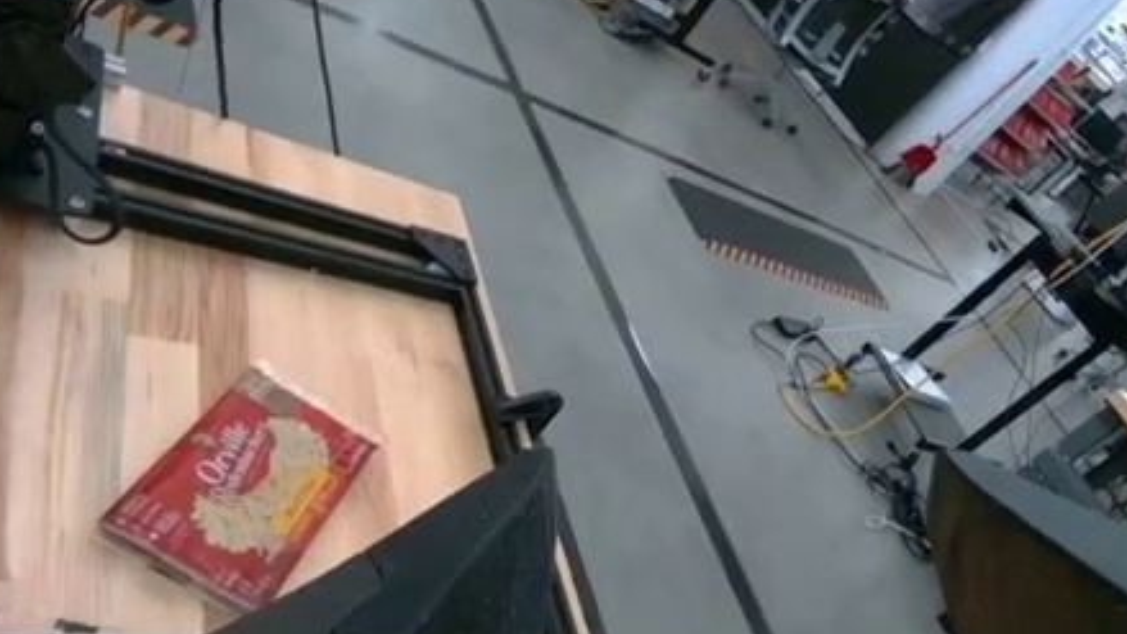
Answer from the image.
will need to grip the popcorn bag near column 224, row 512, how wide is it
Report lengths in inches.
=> 4.0
